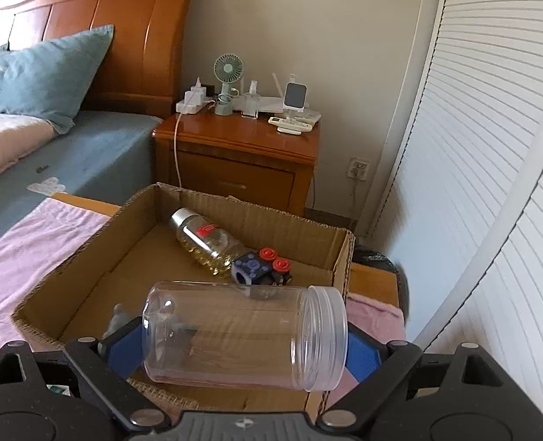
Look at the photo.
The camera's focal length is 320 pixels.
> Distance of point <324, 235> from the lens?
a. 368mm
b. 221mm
a.
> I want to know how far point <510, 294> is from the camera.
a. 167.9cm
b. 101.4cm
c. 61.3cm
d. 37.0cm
d.
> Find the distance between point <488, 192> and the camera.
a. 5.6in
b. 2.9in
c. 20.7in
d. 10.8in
c.
